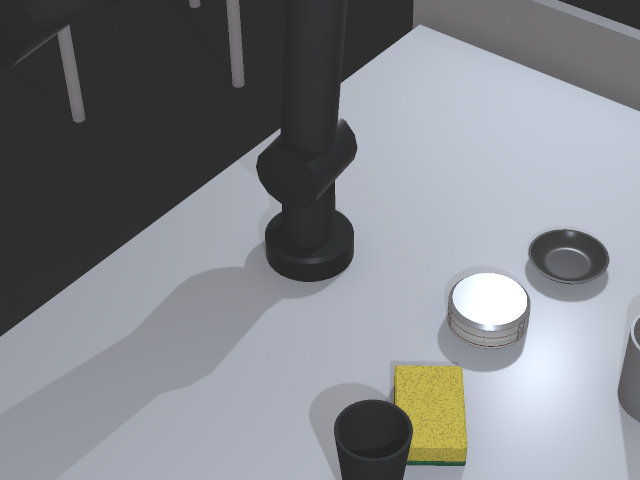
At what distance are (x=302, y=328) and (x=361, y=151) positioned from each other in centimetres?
31.0

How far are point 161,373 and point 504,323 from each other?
35.2cm

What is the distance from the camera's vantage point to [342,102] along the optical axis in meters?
1.623

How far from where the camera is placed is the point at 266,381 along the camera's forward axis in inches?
49.85

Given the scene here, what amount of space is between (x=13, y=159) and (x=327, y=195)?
1.585m

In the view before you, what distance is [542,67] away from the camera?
5.448 feet

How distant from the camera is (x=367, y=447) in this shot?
1.146m

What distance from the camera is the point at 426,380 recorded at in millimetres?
1225

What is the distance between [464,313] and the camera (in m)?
1.284

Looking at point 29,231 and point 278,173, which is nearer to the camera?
point 278,173

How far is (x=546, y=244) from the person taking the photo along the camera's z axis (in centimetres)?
140.0

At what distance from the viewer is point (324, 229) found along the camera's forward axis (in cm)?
135.2

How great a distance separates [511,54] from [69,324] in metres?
0.715

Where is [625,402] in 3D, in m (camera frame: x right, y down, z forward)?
(0.298, 0.158, 1.224)

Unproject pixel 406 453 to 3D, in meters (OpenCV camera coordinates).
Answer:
(0.075, 0.184, 1.084)

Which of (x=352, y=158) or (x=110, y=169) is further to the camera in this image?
(x=110, y=169)

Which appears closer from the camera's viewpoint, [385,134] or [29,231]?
[385,134]
